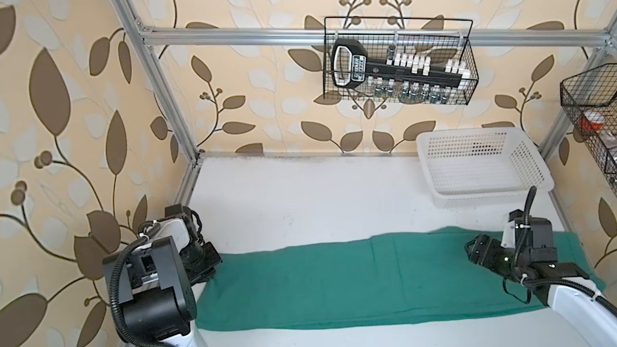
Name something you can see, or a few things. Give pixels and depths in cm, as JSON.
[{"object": "white plastic laundry basket", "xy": [492, 166], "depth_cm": 119.8}, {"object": "aluminium frame back bar", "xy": [151, 37], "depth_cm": 92.7}, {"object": "red capped item in basket", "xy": [592, 118], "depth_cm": 89.0}, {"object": "black handheld tool in basket", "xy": [352, 65], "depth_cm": 86.2}]
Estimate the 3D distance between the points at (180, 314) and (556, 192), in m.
1.155
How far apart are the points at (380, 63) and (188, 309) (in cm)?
65.0
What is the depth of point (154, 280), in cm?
54.6
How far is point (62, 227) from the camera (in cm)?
72.0
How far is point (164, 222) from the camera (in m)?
0.687
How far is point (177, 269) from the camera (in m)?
0.523
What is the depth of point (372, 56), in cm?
86.4
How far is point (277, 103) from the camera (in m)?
1.115
